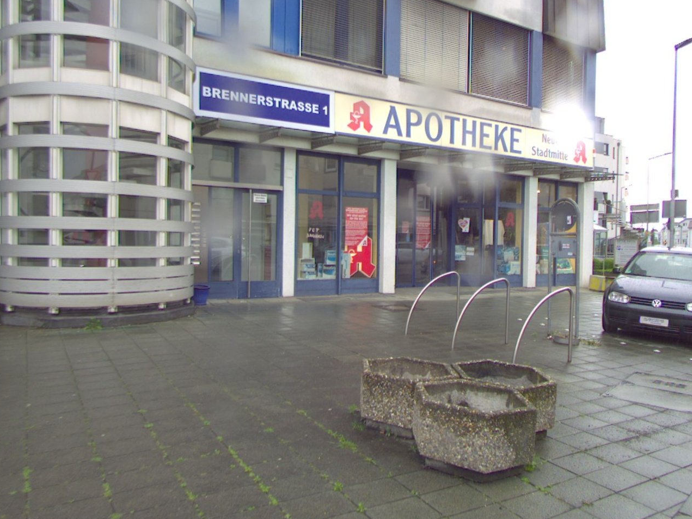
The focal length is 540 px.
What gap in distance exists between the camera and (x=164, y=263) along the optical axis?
989cm

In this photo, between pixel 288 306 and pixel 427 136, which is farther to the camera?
pixel 427 136

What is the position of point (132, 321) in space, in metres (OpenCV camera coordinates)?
(-3.01, 0.84, 7.68)

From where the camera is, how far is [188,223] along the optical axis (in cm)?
854

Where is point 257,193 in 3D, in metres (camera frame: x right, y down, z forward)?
(-1.80, -1.30, 10.98)

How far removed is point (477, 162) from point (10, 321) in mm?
10624

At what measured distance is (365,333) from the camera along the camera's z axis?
765cm

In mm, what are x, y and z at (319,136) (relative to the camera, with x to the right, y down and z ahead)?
(-559, -2490, 11368)

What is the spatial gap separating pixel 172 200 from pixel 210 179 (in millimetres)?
847

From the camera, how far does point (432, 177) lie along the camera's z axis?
14.9 m

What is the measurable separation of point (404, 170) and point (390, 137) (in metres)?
2.20

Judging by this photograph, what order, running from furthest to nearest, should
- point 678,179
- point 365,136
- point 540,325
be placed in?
point 678,179 > point 365,136 > point 540,325

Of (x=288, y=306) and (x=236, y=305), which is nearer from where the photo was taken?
(x=236, y=305)

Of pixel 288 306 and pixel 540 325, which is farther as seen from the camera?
pixel 288 306

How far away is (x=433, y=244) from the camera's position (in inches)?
719

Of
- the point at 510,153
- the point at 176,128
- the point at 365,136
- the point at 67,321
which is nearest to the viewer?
the point at 67,321

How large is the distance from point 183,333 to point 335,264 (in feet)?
17.3

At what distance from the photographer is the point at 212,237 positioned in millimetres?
10590

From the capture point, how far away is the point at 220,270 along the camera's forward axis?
40.2ft

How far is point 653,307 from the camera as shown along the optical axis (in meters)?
8.03

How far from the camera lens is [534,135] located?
14.7 m

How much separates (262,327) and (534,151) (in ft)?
33.2

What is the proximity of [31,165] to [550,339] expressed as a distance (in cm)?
864
